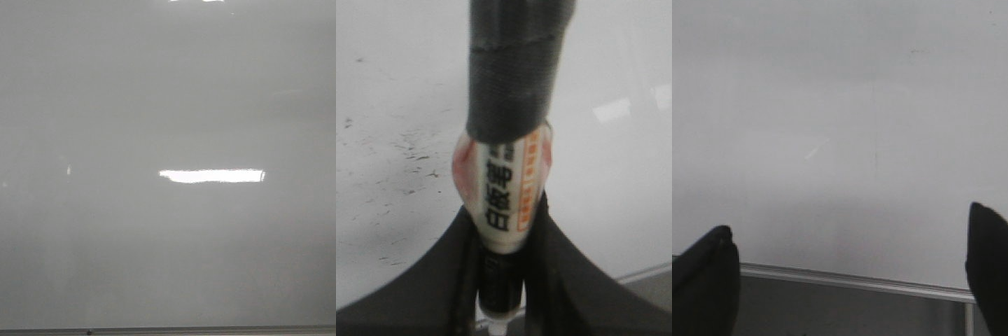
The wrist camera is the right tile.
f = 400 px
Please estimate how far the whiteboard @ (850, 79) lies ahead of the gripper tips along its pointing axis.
0.199 m or so.
